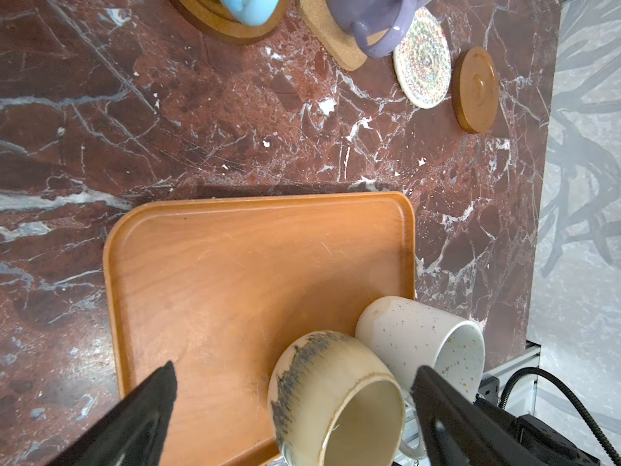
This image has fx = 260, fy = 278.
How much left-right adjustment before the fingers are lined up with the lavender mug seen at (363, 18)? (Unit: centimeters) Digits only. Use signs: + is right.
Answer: 6.4
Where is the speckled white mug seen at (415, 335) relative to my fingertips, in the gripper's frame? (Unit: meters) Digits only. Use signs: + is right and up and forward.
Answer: (0.108, -0.091, 0.104)
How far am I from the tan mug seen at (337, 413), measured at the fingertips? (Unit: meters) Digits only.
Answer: 0.097
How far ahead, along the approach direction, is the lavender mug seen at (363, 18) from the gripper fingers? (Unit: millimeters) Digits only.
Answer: 218
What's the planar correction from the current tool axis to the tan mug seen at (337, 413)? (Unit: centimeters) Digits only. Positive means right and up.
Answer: (2.9, -8.4)
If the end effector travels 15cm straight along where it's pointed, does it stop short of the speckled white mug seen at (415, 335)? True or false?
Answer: false
